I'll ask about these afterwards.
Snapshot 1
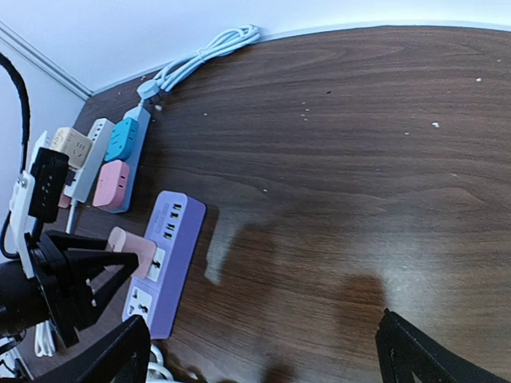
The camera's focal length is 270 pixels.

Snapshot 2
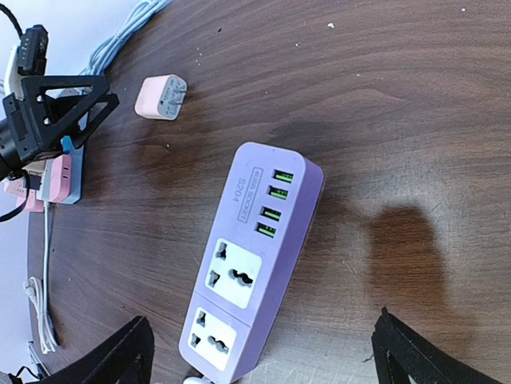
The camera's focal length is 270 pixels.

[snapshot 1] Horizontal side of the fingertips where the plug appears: left
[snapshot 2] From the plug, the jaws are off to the right as seen in the photo.
